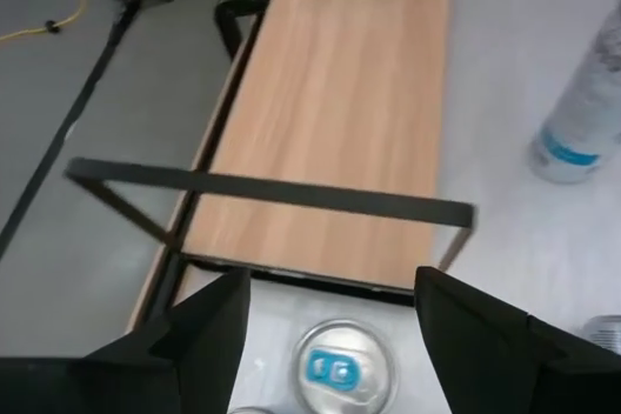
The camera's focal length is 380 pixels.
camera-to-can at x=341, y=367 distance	17.4 cm
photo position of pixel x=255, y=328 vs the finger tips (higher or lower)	lower
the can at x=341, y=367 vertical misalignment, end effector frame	down: 7.0 cm
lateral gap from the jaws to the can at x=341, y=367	right: 1.1 cm
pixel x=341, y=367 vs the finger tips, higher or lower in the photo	lower
